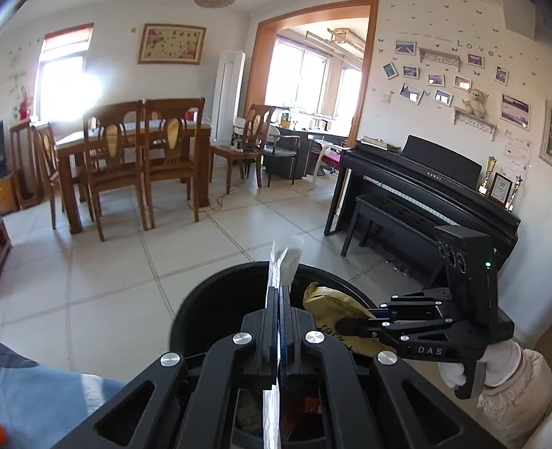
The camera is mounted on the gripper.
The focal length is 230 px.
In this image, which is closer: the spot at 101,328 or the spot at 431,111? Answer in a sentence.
Checking the spot at 101,328 against the spot at 431,111, the one with less depth is the spot at 101,328.

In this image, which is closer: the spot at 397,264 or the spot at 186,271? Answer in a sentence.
Checking the spot at 397,264 against the spot at 186,271, the one with less depth is the spot at 186,271.

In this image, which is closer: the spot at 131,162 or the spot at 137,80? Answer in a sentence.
Checking the spot at 131,162 against the spot at 137,80, the one with less depth is the spot at 131,162.

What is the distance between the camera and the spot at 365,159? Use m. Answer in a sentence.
From where the picture was taken, the spot at 365,159 is about 1.48 meters away.

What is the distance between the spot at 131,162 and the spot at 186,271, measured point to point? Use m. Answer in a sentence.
The estimated distance from the spot at 186,271 to the spot at 131,162 is 0.98 meters.

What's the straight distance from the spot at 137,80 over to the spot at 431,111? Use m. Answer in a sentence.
The distance separating the spot at 137,80 and the spot at 431,111 is roughly 3.43 meters.

